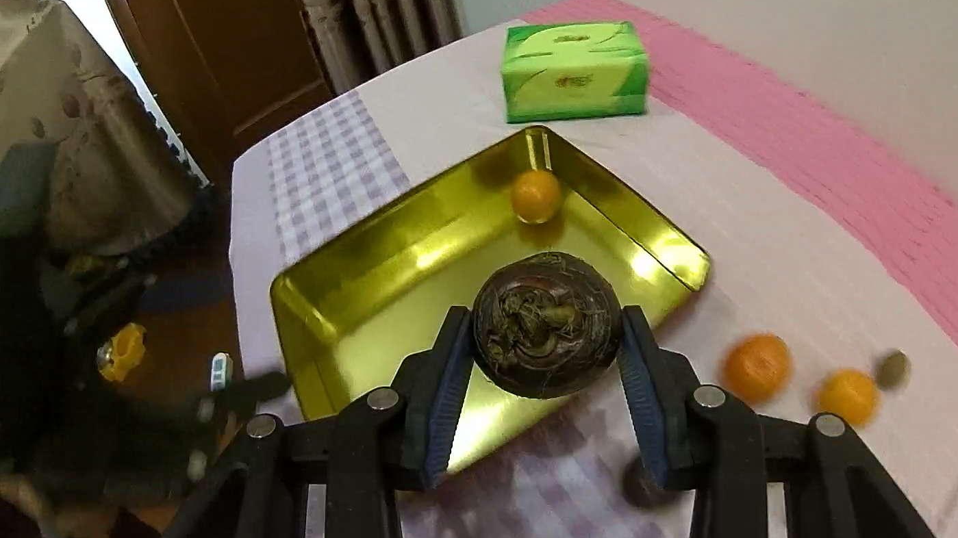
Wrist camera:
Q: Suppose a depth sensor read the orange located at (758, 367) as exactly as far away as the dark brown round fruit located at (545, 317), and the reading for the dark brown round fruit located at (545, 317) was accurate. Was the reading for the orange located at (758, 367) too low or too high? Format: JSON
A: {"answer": "too low"}
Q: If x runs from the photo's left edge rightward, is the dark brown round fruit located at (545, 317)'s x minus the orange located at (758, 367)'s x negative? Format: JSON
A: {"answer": "yes"}
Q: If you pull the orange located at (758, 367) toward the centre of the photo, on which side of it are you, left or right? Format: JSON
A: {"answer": "left"}
